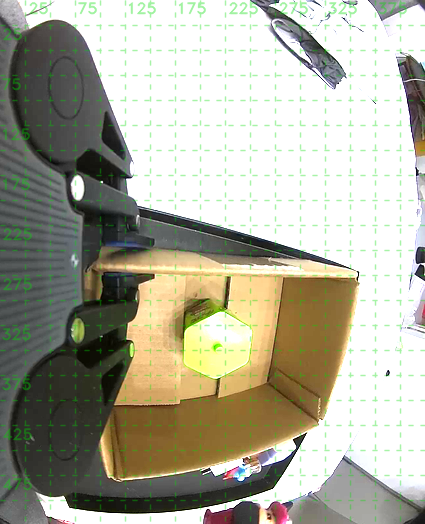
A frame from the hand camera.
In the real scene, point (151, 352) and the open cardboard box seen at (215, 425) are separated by 9 cm, point to point.
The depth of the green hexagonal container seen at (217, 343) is 18 cm.
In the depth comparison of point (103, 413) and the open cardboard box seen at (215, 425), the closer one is point (103, 413).
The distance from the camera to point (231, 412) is 20 cm.
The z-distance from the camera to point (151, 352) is 20 cm.
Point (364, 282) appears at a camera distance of 34 cm.
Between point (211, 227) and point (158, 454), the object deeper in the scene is point (211, 227).
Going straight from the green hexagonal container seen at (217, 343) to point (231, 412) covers 9 cm.
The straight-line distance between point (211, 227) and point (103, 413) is 18 cm.
